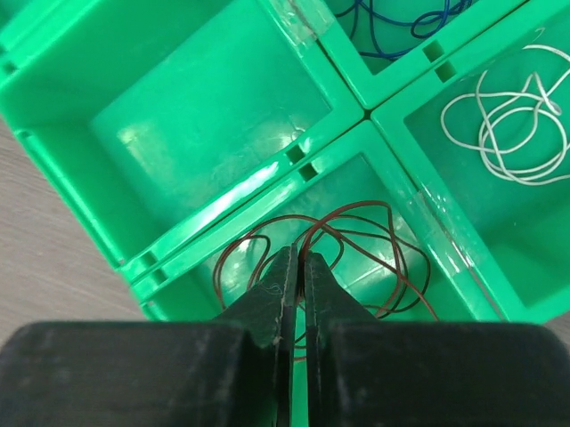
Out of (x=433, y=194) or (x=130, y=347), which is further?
(x=433, y=194)

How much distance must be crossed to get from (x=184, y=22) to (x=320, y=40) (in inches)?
4.30

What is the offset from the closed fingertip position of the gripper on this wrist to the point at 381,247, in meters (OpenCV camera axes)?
(0.056, 0.005, 0.095)

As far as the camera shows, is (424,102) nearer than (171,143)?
Yes

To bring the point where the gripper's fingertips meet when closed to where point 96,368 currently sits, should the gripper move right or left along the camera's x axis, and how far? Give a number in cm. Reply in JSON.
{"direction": "left", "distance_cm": 2.2}

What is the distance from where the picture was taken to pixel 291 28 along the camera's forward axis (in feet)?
0.531

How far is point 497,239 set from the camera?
8.83 inches

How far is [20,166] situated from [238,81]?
0.175m

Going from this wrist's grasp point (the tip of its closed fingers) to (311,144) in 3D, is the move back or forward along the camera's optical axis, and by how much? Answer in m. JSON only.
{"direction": "forward", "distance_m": 0.020}

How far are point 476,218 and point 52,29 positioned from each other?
0.247 meters

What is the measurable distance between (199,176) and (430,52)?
0.164 metres

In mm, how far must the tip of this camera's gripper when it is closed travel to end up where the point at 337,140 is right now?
55

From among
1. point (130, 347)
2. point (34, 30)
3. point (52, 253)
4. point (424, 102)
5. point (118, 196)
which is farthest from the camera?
point (52, 253)

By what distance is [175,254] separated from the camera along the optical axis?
0.190 metres

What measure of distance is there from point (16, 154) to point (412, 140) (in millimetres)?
279

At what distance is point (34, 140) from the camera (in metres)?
0.232

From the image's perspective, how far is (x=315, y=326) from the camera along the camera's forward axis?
0.075 meters

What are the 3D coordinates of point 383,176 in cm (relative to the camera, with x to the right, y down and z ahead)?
(4.3, -1.6, 16.5)

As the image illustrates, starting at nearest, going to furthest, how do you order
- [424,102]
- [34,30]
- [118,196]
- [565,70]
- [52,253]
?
[424,102] → [34,30] → [565,70] → [118,196] → [52,253]

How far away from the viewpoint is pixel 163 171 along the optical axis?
266 millimetres

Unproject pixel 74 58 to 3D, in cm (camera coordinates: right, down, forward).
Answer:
(-10.6, -7.9, 20.0)

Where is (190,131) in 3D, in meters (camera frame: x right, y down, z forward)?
(-0.062, -0.054, 0.258)

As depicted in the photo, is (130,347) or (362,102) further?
(362,102)

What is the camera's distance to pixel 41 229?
29.5 cm

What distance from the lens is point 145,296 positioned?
196 millimetres

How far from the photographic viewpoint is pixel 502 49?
149 mm
